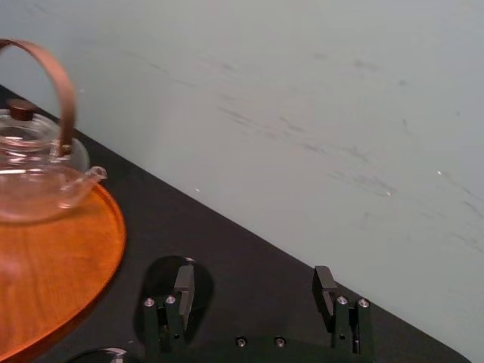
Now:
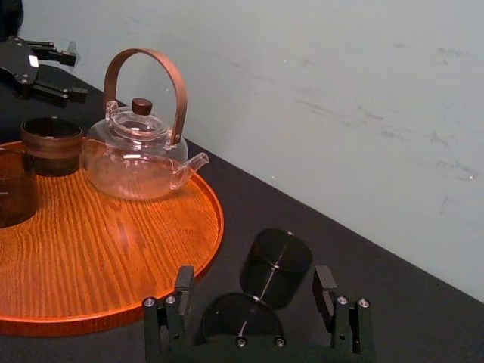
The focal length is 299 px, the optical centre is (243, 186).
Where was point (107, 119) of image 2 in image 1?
out of view
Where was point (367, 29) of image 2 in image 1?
[286, 37]
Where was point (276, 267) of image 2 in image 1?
hidden
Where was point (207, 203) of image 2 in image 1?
[111, 223]
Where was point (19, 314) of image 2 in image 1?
out of view
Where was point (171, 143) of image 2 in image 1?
[58, 154]
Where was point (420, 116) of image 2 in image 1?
[340, 129]
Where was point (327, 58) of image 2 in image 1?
[249, 65]
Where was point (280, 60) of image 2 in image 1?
[200, 64]
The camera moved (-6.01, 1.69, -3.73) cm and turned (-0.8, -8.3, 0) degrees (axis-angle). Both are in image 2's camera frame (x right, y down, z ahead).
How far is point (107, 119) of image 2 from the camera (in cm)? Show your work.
In image 1: out of view, so can't triangulate
Depth: about 41.2 cm
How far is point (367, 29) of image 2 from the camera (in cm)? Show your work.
In image 1: (286, 37)
Lens distortion: small
Without the rotation = (286, 37) rotated by (0.8, 8.3, 0) degrees = (332, 27)
Shift in x = 332 - 367 = -35 px
Pixels from centre = 332 - 243 = 89 px
Depth = (focal length * move right - pixels from centre * move ahead) / shift = (299 * (-6.01) - 89 * (-3.73)) / (-35) = (-1796.99 - (-331.97)) / (-35) = -1465.02 / (-35) = 41.9 cm
